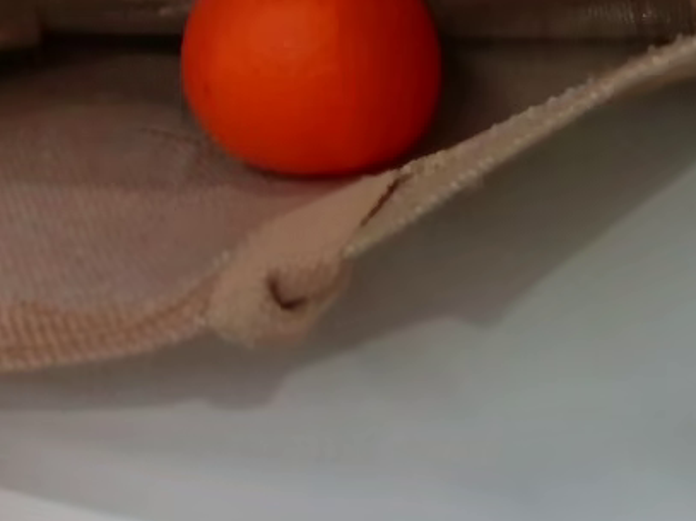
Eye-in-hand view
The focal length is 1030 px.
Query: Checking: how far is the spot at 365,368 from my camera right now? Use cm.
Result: 25.2 cm
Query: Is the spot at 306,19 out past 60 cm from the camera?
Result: no
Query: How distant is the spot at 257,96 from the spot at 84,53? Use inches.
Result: 4.5 in
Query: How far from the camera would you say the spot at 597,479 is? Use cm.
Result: 22.3 cm
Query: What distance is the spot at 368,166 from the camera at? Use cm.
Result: 30.4 cm
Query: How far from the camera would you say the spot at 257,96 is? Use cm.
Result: 29.1 cm
